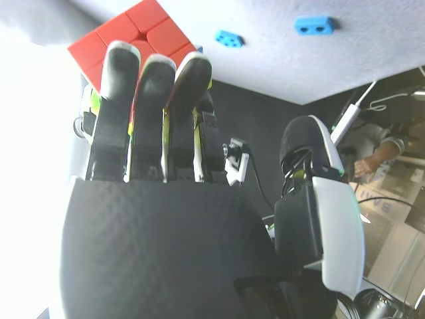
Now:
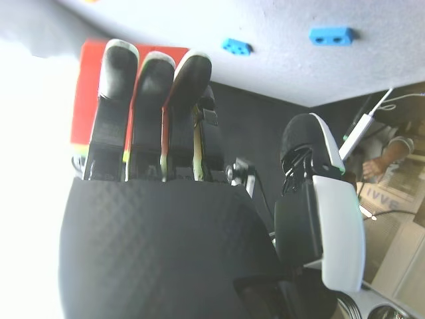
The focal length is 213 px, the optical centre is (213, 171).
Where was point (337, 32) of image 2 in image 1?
[319, 21]
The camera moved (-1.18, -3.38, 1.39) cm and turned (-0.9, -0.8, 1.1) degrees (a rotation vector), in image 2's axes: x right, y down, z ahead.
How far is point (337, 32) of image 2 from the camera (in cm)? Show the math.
Match in image 1: (319, 21)
Lens distortion: too large to triangulate
Depth ≈ 24.4 cm
